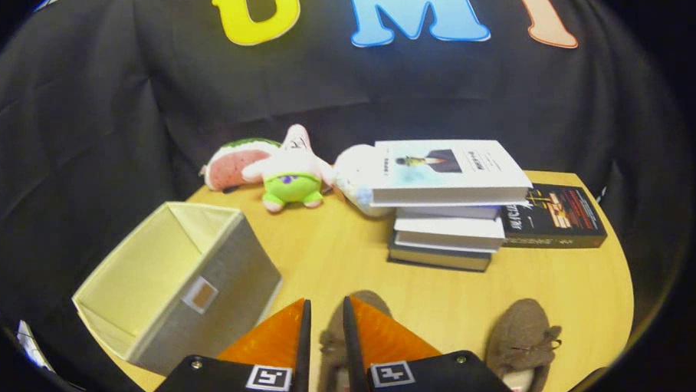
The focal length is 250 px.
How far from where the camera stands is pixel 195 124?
0.819 metres

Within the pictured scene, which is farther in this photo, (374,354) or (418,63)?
(418,63)

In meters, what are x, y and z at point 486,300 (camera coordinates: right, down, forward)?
(0.207, 0.172, 0.299)

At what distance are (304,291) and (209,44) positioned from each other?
0.881m

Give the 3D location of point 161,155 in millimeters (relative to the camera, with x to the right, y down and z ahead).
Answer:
(-834, -218, 895)

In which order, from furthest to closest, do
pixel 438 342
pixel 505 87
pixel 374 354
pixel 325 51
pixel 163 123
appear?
pixel 163 123, pixel 325 51, pixel 505 87, pixel 438 342, pixel 374 354

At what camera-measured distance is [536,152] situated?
1.808ft

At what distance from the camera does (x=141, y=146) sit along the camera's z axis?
79.0 centimetres

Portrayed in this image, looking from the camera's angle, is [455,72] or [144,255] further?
[455,72]

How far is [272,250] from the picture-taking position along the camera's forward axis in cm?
46.4

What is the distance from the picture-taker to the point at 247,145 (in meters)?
0.649

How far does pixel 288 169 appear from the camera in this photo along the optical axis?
52.5 centimetres

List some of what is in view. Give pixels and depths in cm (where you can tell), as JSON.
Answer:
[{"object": "storage box", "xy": [177, 283]}, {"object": "wooden table", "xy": [358, 259], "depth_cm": 41.5}, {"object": "brown shoe", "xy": [335, 367]}]

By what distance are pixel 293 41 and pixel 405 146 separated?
0.471m

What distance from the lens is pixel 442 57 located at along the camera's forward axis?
493 mm

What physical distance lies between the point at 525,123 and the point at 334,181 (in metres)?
0.537

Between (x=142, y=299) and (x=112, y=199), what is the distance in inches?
29.98

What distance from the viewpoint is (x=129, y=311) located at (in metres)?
0.240
